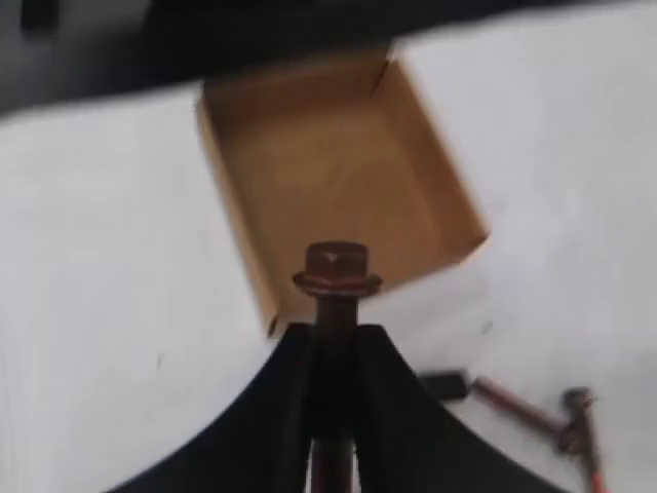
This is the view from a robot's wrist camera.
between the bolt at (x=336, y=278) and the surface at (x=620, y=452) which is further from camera the surface at (x=620, y=452)
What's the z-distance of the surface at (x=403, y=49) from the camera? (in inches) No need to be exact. ~16 inches
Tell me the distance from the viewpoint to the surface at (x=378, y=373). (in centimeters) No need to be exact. ~9 centimeters
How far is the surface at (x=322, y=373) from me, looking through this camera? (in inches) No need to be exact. ~4 inches
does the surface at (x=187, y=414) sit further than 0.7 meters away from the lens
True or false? false
